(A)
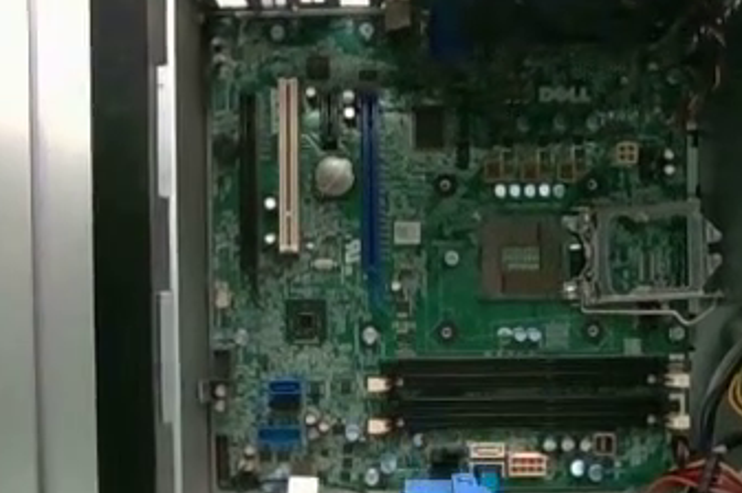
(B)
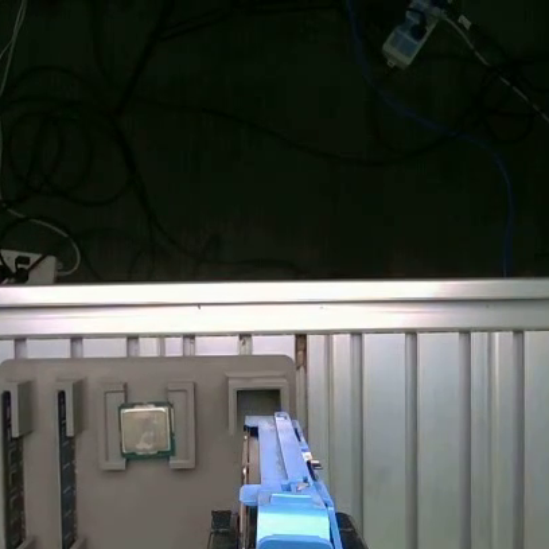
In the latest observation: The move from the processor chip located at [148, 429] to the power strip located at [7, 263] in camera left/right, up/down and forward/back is 19.2 in left, 8.6 in up and 33.0 in forward.
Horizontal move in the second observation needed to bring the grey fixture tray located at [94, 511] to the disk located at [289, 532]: right.
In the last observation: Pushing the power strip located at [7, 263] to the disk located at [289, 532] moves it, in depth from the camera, closer
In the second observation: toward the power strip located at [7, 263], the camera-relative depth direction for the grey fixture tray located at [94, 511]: farther
